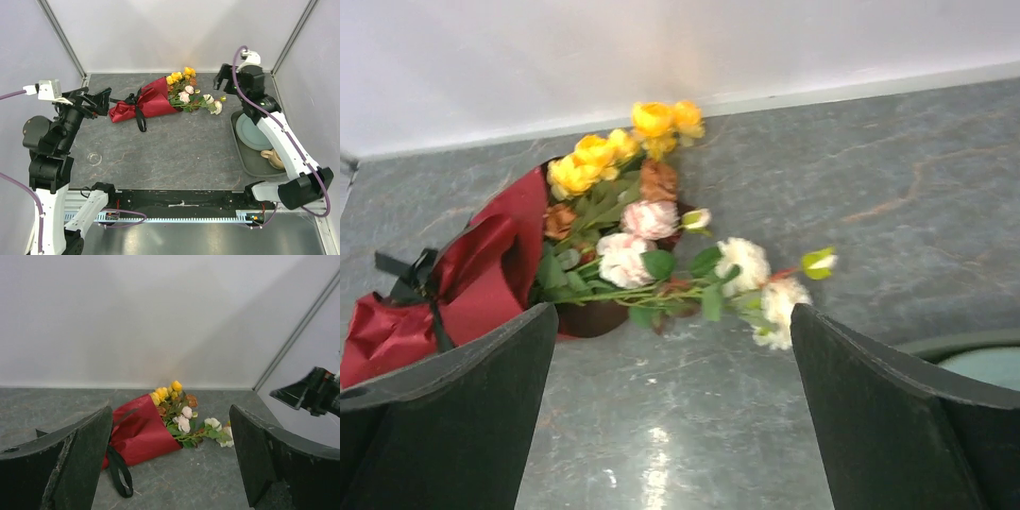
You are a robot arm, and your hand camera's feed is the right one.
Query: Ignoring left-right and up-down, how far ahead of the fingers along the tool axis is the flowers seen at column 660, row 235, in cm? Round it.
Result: Approximately 24 cm.
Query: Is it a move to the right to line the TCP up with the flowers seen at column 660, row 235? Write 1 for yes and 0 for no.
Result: 0
